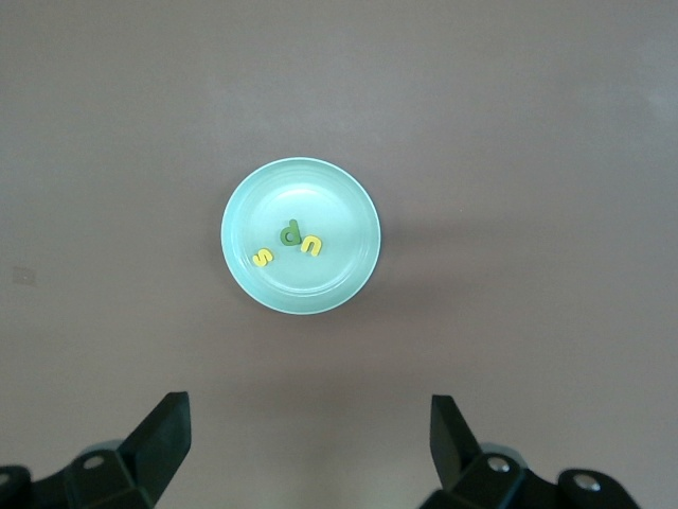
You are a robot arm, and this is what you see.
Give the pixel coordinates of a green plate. (339, 203)
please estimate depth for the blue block no blue block in view
